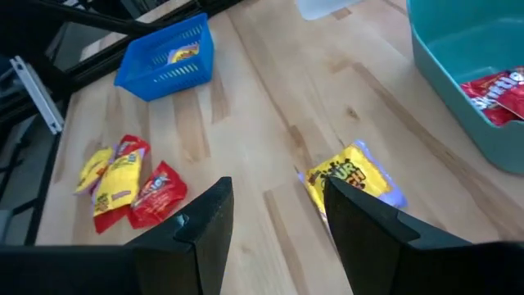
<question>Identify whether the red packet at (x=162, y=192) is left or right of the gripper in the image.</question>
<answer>left</answer>
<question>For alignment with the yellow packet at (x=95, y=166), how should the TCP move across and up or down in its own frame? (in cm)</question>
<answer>left 23.8 cm, down 9.8 cm</answer>
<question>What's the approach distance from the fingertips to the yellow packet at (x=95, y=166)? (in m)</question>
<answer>about 0.233 m</answer>
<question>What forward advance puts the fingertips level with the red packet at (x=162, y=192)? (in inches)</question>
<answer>about 7.0 in</answer>
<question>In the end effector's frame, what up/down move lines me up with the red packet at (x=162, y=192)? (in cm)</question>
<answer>down 10.6 cm</answer>
